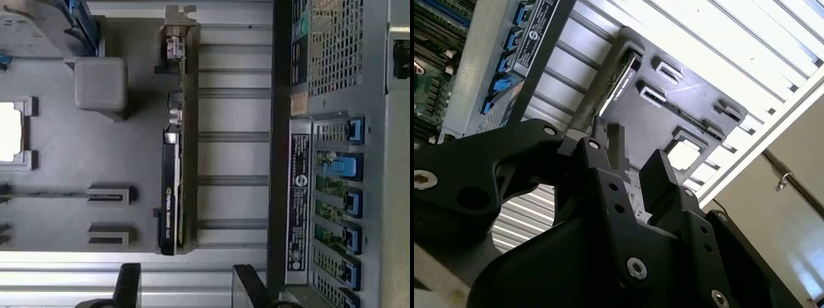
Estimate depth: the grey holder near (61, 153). Depth: 36.1 cm.
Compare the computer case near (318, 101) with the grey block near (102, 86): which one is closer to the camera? It's the grey block.
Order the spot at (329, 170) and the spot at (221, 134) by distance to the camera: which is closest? Pretty sure it's the spot at (329, 170).
